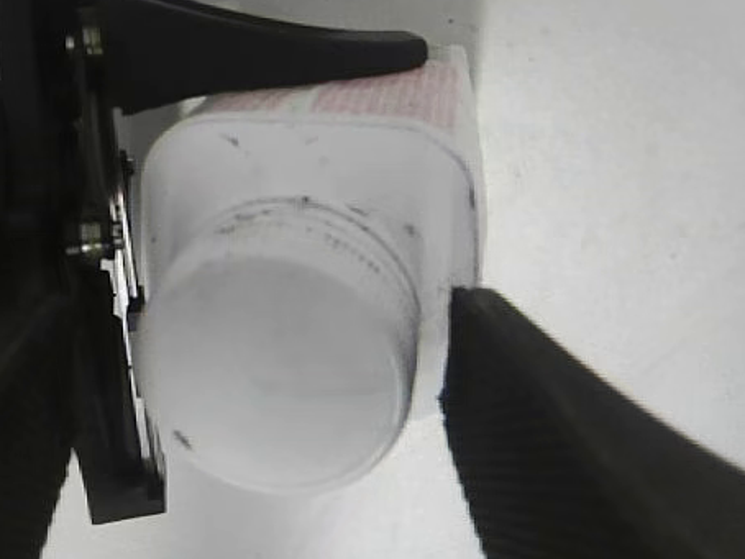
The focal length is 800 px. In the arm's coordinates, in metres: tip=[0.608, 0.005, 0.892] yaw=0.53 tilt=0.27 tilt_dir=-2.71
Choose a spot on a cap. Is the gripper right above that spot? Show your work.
Cap: pixel (274, 377)
Spot straight below the gripper: (262, 350)
Gap right in the image ≈ 0.005 m
Gap up in the image ≈ 0.004 m
Image right, in the arm's axes = (cos(yaw), sin(yaw)) = (cos(0.53), sin(0.53)) = (0.863, 0.506)
Image up, in the arm's axes = (-sin(yaw), cos(yaw)) = (-0.506, 0.863)
Move = gap right × image right + gap up × image up = 0.005 × (0.863, 0.506) + 0.004 × (-0.506, 0.863) = (0.002, 0.006) m
Target = tip + move = (0.608, 0.005) + (0.002, 0.006) = (0.610, 0.011) m
Distance to move = √(0.002² + 0.006²) = 0.006 m
Lined up (within 0.02 m)? 0.006 < 0.02, so yes
